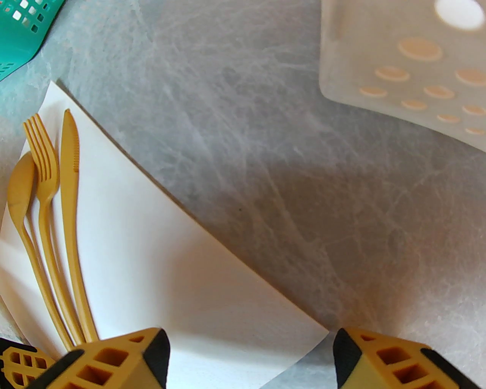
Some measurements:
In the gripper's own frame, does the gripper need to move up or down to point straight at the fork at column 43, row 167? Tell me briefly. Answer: It's up.
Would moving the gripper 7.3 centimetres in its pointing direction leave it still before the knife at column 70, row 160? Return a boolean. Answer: False
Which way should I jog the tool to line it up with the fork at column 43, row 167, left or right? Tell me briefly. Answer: The fork at column 43, row 167? left.
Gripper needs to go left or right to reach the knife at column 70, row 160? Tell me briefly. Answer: Hmm, left.
